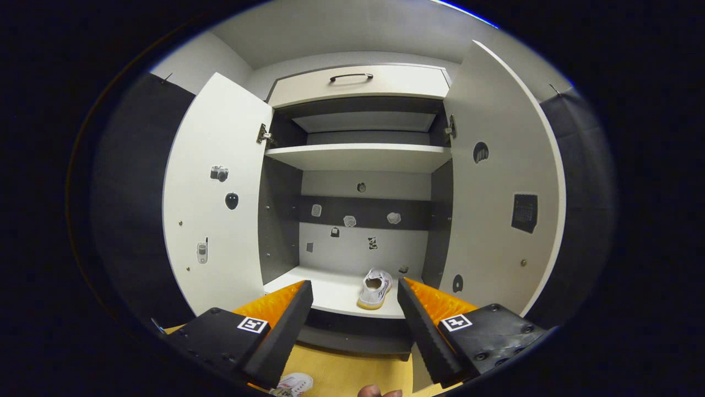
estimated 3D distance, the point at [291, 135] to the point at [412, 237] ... 0.603 m.
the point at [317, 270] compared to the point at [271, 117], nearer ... The point at [271, 117].
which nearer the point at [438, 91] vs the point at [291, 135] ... The point at [438, 91].
